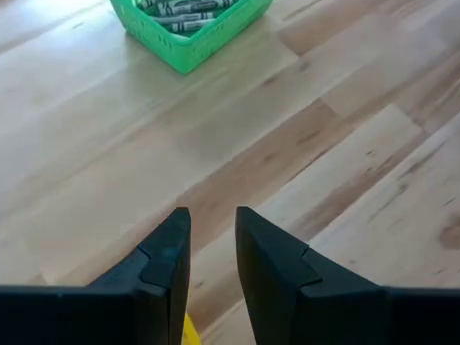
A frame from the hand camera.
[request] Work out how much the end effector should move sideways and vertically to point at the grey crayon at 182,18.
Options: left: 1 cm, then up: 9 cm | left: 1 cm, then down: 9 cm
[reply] left: 1 cm, then up: 9 cm
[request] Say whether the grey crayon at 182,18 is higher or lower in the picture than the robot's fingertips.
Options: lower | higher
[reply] higher
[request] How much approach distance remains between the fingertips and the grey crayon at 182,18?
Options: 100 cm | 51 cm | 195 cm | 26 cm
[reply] 26 cm
